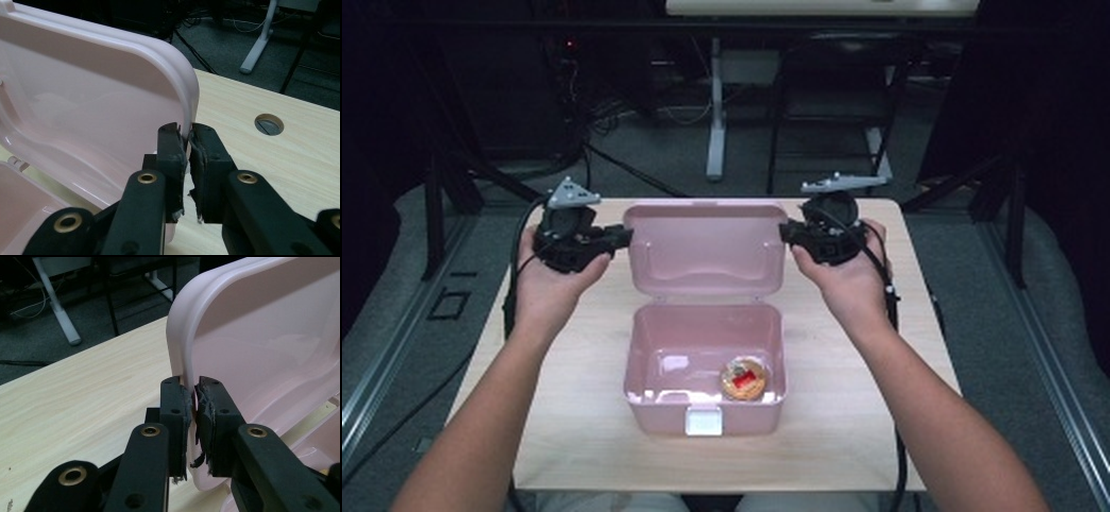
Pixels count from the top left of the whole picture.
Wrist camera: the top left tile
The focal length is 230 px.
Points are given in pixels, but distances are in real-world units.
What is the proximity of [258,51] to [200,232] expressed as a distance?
4.698 feet

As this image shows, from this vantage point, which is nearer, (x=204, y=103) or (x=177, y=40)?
(x=204, y=103)

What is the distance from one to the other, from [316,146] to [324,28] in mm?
839

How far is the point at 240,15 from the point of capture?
181.5 cm

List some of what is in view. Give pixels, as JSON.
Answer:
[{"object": "lid", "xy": [71, 106]}]

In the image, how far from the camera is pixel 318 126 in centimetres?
40.2

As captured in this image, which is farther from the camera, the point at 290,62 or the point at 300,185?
the point at 290,62

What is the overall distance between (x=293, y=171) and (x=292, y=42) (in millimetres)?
1531

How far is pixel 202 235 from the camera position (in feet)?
1.002

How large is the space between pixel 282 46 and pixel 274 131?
1.393 meters

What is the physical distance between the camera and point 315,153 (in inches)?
14.62

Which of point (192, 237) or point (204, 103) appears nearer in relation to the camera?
point (192, 237)

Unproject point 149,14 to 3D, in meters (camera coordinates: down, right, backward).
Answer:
(-0.763, -0.141, -1.548)

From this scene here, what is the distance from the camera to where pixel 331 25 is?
3.145 feet

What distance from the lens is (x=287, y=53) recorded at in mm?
1509

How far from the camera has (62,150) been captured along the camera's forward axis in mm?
230

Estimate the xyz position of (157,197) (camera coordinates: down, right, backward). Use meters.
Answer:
(0.019, -0.003, -0.063)

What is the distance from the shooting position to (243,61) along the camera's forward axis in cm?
148.5
